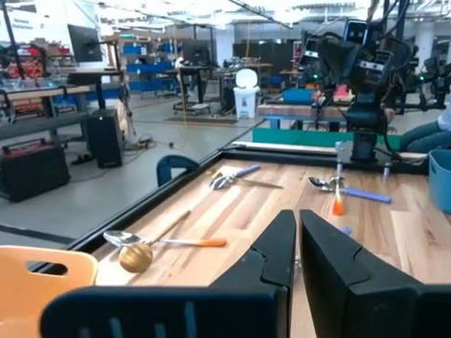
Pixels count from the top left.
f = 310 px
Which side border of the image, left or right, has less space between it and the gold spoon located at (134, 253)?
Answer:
left
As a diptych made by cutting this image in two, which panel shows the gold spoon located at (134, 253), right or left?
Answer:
left
